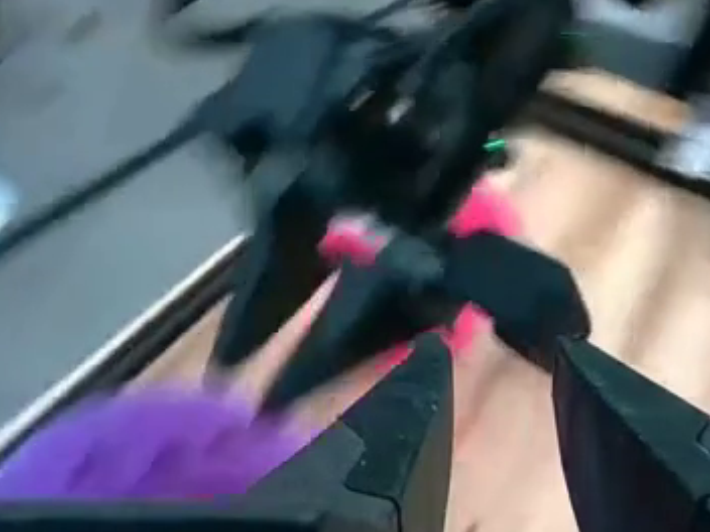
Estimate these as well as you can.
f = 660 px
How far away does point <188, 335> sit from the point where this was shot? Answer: 55.4cm.
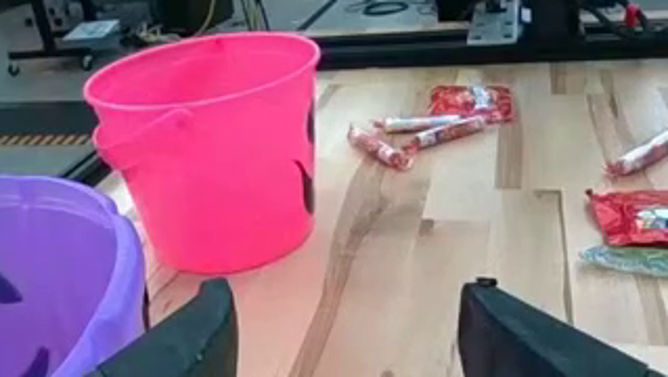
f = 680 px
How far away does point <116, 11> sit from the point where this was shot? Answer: 496.6cm.
